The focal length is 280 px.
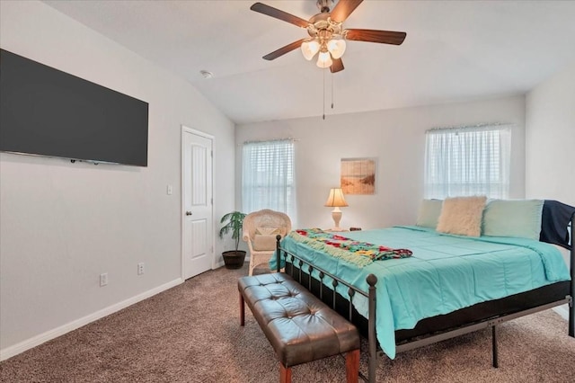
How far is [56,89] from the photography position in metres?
2.29

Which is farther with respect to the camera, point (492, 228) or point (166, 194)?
point (166, 194)

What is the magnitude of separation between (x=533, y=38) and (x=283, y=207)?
11.8 ft

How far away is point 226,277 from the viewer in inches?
156

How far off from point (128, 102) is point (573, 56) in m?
4.44

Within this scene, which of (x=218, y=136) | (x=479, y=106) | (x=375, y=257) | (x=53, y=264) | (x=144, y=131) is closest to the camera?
(x=375, y=257)

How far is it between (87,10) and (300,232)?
108 inches

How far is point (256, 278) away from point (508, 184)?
3.48 meters

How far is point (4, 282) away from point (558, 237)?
4.46 meters

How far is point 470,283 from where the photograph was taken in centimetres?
179

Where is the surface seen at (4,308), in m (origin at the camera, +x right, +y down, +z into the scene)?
(-2.07, 0.86, 2.02)

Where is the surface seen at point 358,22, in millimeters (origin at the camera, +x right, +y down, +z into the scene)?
(646, -1532, 2492)

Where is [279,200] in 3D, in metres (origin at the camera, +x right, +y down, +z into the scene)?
(-0.13, 0.15, 4.72)

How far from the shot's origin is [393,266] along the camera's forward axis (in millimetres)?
1686

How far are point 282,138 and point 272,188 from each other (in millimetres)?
882

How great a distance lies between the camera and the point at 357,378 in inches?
61.5

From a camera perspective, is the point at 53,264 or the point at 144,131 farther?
the point at 144,131

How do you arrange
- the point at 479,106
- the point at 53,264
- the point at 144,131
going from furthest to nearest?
the point at 479,106, the point at 144,131, the point at 53,264

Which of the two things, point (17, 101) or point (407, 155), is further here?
point (407, 155)

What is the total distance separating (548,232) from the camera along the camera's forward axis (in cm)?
245

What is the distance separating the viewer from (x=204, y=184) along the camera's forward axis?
4223mm

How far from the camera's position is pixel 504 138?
12.0ft

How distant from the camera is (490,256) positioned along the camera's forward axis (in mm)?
1955
